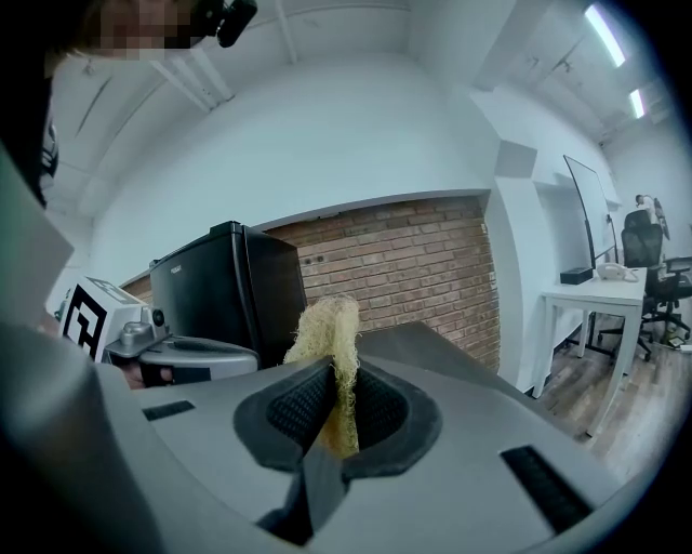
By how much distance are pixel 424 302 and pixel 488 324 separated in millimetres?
502

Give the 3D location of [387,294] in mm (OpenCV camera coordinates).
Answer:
(240, 122, 869)

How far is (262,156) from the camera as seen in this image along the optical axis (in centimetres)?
77.1

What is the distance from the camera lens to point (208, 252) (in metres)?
0.309

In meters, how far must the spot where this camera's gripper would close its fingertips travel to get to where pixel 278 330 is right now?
0.369

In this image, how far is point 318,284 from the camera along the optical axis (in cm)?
89.3

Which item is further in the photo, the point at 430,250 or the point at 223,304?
the point at 430,250

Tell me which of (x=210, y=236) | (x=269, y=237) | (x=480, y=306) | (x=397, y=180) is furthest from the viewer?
(x=480, y=306)

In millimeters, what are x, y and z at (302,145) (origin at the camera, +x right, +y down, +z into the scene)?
(-231, -709, 763)

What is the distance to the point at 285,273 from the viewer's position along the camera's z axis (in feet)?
1.761

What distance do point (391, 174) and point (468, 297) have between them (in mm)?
825

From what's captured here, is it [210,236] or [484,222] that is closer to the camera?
[210,236]

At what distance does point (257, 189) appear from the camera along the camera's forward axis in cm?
76.8

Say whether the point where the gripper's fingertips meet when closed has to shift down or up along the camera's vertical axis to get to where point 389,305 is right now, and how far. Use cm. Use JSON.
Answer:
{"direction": "down", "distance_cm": 12.8}

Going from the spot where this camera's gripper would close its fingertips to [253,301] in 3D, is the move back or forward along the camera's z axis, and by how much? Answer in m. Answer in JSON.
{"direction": "forward", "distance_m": 0.233}

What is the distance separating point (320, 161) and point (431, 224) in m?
0.711

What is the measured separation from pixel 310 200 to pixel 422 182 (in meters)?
0.581

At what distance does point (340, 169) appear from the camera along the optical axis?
75.4 cm

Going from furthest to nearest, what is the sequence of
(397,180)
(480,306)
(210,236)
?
(480,306)
(397,180)
(210,236)

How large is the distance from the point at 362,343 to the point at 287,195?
81.6 centimetres

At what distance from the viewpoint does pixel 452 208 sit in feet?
2.810

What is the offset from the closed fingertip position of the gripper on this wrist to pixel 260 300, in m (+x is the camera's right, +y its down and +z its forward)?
(-0.192, 0.013, 0.256)

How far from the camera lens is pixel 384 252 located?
877 mm

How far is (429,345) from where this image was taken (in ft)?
1.807

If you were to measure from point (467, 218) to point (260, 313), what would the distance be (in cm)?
117.2

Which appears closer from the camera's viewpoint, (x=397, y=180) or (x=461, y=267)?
(x=397, y=180)

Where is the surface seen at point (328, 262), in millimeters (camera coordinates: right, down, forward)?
(-85, -56, 893)
